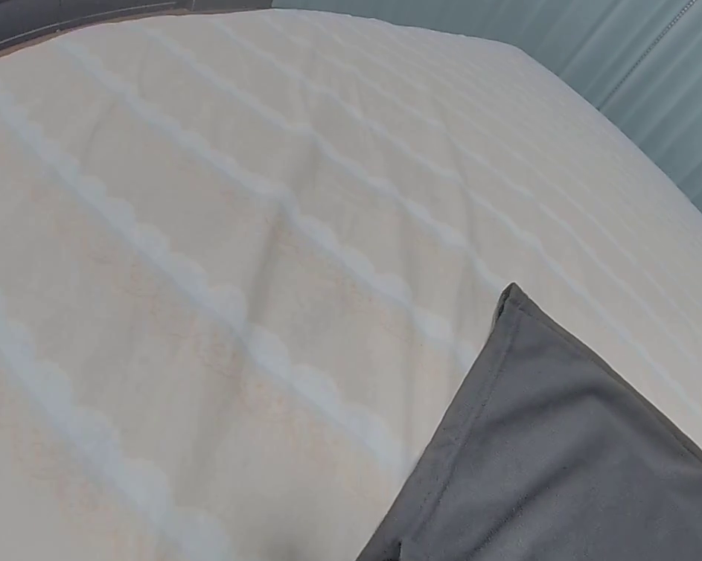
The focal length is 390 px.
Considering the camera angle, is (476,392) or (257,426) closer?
(257,426)

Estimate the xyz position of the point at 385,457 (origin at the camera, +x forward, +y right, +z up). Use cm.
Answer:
(15.6, 1.3, -7.7)

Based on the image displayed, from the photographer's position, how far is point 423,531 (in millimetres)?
134

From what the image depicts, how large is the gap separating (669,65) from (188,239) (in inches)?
61.89

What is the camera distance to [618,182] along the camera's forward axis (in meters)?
0.58

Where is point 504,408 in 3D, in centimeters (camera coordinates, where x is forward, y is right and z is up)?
(18.9, 8.2, -6.7)

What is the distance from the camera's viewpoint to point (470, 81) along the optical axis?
578mm

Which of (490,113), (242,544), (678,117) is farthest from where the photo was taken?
(678,117)

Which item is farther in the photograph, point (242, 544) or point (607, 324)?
point (607, 324)

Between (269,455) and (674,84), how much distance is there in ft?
5.30

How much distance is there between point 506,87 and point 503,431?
2.195 ft

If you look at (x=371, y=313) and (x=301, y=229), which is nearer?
(x=371, y=313)

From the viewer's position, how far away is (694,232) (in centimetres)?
65.9

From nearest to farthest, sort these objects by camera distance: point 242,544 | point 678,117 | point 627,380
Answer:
1. point 242,544
2. point 627,380
3. point 678,117

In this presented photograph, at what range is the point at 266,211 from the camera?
0.767 ft

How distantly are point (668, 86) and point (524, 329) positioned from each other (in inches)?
56.86

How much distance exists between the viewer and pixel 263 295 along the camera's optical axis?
7.66 inches

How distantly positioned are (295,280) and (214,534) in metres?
0.13

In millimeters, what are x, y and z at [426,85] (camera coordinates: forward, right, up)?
(483, 84, 252)

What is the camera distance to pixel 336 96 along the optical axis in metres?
0.37

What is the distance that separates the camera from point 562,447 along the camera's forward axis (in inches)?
7.11

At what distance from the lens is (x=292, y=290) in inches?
7.96

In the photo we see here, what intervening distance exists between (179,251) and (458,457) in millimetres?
171
